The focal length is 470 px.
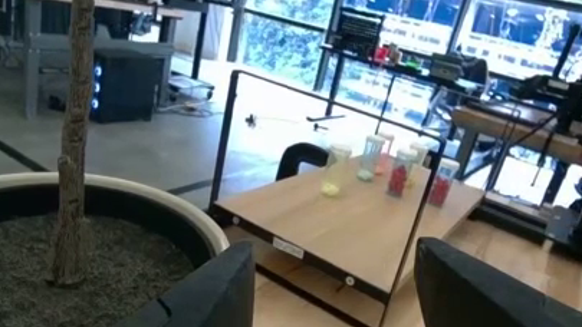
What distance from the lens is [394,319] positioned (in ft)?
1.377

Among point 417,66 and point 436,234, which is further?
point 417,66

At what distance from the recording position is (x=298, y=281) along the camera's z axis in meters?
0.433

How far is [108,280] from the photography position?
196 millimetres

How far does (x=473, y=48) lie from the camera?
13.222 ft

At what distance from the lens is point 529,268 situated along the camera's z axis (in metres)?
0.613

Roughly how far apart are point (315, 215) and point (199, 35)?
169.86 inches

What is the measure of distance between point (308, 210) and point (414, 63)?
3.622 metres

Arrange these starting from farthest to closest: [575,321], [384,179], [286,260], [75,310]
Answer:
[384,179] → [286,260] → [75,310] → [575,321]

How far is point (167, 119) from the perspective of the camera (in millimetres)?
3621

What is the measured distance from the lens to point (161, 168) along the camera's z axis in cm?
267.4

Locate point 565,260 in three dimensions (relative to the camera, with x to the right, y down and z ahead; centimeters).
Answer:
(40.0, 14.1, 66.7)

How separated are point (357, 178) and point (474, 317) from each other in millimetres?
551

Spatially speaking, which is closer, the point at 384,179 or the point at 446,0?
the point at 384,179

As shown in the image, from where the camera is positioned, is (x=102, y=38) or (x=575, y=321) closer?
(x=575, y=321)

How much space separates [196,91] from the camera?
4.281 m

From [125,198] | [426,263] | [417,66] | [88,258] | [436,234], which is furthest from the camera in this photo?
[417,66]

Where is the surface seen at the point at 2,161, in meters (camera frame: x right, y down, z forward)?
(-1.480, -0.010, 2.371)

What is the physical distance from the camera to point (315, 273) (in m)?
0.443

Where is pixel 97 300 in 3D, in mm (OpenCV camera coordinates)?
(-78, 55, 184)

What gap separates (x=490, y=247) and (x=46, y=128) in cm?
295.9

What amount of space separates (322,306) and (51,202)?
0.266 meters

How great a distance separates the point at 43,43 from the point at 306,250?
319.7cm
